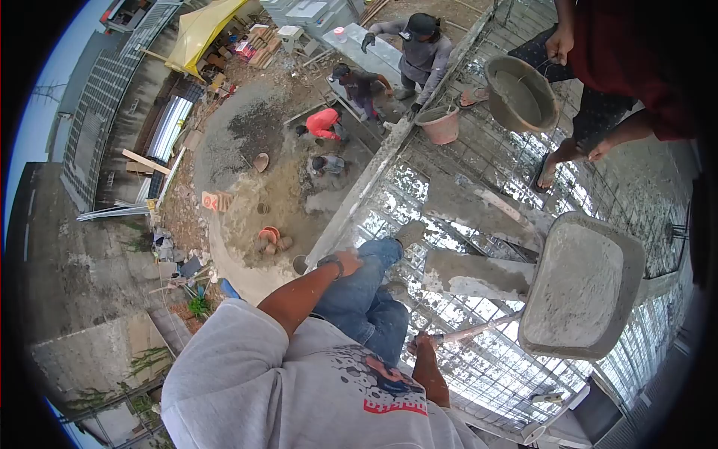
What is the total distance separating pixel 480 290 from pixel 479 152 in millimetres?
787

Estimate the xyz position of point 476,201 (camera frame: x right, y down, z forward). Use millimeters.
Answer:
(636, -149, 1122)

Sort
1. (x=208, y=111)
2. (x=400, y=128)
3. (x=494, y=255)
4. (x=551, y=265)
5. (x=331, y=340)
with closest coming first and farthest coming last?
(x=331, y=340) → (x=551, y=265) → (x=494, y=255) → (x=400, y=128) → (x=208, y=111)

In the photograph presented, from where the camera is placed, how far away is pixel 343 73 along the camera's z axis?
210.0 centimetres

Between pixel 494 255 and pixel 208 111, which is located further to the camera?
pixel 208 111

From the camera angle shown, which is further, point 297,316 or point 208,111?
point 208,111

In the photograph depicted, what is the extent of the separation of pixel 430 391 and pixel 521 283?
3.441ft

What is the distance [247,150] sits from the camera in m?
5.021

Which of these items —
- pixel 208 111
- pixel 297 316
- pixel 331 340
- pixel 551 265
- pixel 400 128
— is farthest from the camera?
pixel 208 111

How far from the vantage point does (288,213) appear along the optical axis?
4653mm

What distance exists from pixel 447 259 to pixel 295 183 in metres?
4.048

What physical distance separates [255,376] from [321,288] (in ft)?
1.111

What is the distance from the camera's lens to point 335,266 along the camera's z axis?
57.1 cm

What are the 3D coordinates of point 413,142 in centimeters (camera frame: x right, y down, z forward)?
(31.5, -49.9, 124.3)

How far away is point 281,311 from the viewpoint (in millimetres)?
375

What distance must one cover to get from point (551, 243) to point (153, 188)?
9.433 metres

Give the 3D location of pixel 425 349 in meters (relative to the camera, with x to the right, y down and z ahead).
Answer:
(0.196, 0.353, 0.590)

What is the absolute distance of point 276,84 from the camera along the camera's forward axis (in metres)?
4.769

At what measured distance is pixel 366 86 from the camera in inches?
95.24

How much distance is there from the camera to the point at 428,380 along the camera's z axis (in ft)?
1.441

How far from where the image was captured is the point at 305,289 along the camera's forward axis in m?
0.447

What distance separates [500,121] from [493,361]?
57.20 inches
